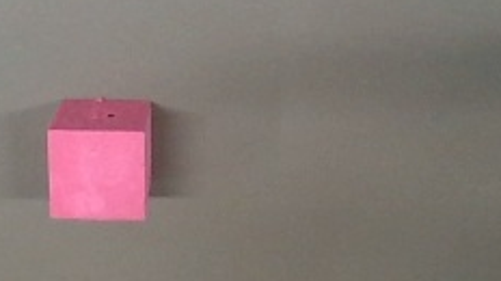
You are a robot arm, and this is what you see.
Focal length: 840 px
### Which lateral direction should the pinkish-red cube at (100, 163) be displaced in so that it is horizontally centred in the frame, the camera remaining stationary?
Right

### Suppose the fingers open to 9 cm. Is the pinkish-red cube at (100, 163) narrow enough to slip between them? Answer yes or no.
Yes

